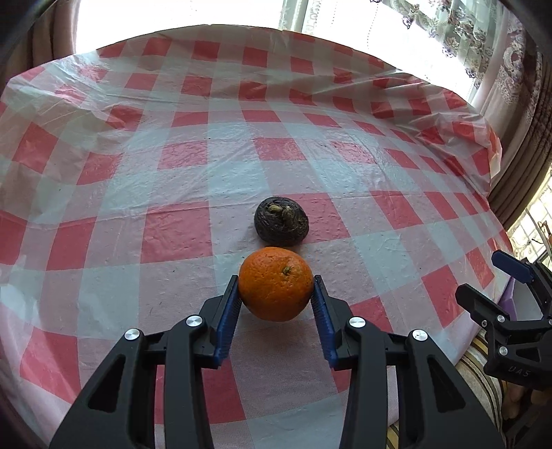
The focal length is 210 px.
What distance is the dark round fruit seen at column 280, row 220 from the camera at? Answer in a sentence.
Measured from the camera, the dark round fruit seen at column 280, row 220 is 14.9 cm away.
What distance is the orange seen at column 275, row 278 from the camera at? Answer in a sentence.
Measured from the camera, the orange seen at column 275, row 278 is 9.9 cm away.
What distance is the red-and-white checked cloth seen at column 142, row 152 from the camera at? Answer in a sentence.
Measured from the camera, the red-and-white checked cloth seen at column 142, row 152 is 21.1 cm away.
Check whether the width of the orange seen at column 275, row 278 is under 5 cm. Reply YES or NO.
YES
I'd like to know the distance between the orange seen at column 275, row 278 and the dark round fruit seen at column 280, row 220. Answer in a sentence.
The estimated distance from the dark round fruit seen at column 280, row 220 to the orange seen at column 275, row 278 is 5.8 cm.
